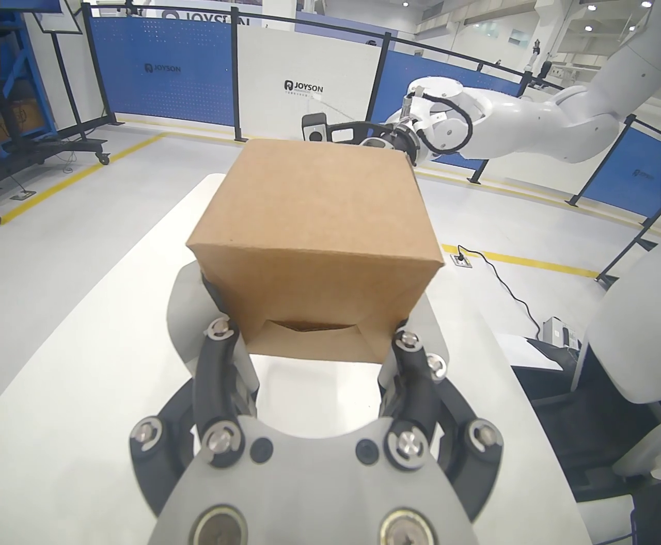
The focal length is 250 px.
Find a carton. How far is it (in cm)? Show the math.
Position in the image: (315, 233)
Edges: (187, 241), (443, 261)
Apparent size = √((443 − 187)² + (261 − 241)²) = 257 px
Physical size ≈ 8.1 cm
Distance from the camera = focal length × physical size ÷ apparent size = 250 × 8.1 ÷ 257 = 7.9 cm
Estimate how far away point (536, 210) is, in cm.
253.6
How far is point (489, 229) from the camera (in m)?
2.066
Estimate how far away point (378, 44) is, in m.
2.203
